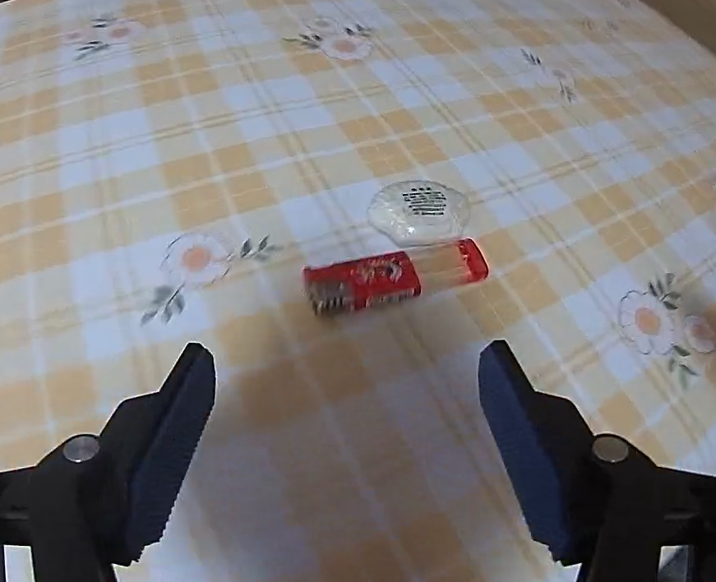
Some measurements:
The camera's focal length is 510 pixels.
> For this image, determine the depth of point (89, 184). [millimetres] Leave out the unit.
235
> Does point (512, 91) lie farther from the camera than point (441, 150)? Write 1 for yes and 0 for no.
1
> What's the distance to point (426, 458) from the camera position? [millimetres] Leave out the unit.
188
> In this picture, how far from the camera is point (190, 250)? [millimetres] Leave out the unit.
223
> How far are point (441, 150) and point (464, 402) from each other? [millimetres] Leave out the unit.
153
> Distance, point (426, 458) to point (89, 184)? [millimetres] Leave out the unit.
210
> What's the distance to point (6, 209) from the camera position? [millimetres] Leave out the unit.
217
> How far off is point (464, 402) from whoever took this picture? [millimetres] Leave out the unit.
203
